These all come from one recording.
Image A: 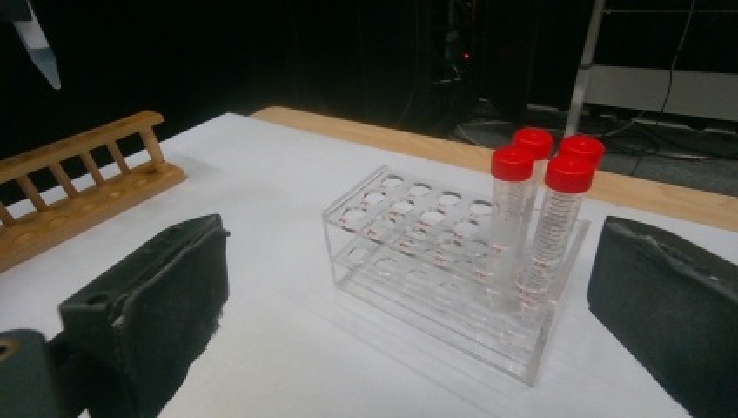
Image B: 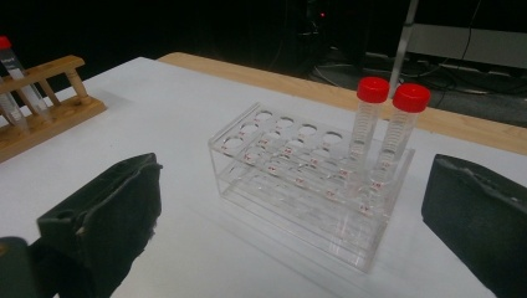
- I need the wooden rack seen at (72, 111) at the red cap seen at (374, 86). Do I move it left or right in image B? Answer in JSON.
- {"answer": "right"}
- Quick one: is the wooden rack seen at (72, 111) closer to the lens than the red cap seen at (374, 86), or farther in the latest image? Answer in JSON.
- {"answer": "farther"}
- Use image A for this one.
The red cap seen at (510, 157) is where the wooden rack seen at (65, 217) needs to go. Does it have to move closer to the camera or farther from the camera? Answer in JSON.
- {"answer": "closer"}
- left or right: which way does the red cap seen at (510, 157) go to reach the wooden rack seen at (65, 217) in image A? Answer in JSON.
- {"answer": "left"}
